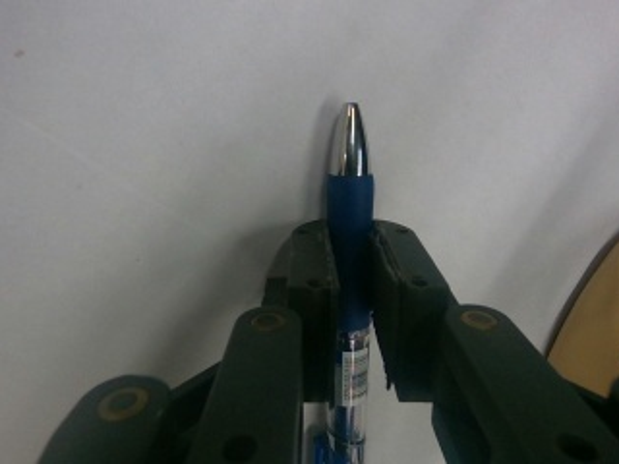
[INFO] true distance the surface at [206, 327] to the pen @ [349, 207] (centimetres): 4.7
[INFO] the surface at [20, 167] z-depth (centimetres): 8.2
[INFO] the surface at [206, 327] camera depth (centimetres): 10.2
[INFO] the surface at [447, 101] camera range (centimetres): 10.9
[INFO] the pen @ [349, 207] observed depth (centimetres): 8.4
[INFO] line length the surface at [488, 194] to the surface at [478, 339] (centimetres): 6.7
